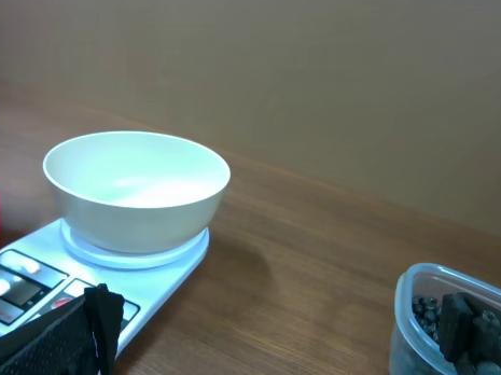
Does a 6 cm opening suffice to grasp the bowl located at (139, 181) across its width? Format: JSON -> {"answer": false}
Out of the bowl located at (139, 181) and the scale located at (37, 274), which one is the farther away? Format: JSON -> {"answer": "bowl"}
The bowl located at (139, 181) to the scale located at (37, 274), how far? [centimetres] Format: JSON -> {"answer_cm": 14.2}
